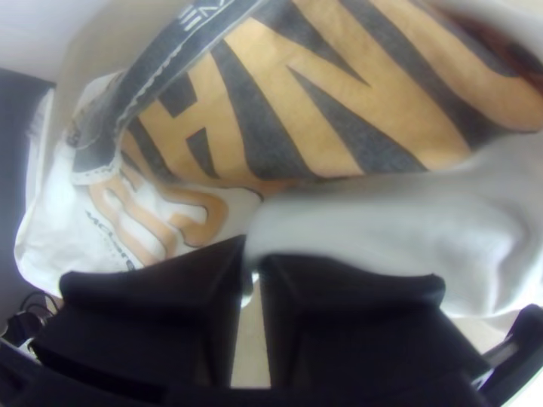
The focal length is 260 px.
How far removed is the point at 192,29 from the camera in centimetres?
10.0

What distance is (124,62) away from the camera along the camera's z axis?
10.27 inches

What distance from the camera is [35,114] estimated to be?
0.63 meters

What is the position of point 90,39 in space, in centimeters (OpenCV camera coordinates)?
(-37.0, -32.7, 35.3)

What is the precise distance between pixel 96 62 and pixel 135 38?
0.13 m

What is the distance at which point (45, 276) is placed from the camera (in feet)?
0.60

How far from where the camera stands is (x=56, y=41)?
22.71 inches

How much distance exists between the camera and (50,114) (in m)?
0.46

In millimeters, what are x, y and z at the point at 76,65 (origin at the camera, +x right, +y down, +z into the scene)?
(-419, -286, 378)

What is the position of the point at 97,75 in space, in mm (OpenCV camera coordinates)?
(-275, -196, 304)

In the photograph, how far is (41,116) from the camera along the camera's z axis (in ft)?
2.04

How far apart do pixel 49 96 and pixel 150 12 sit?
0.52 metres

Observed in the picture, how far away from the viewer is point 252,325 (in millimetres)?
161

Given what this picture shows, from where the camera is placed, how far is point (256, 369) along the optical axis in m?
0.16
